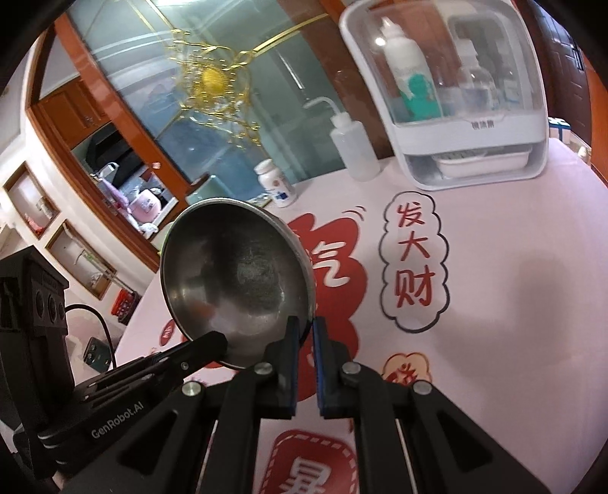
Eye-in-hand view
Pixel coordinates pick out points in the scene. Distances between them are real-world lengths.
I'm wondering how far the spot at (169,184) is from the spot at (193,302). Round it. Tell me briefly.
I'd say 71 centimetres.
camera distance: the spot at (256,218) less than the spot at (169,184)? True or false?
True.
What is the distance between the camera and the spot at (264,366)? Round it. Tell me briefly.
Close to 8 centimetres.
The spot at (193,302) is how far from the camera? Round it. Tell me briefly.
Close to 16 centimetres.
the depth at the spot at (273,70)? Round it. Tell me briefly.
Estimated at 36 centimetres.
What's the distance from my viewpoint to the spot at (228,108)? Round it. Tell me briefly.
About 45 centimetres.
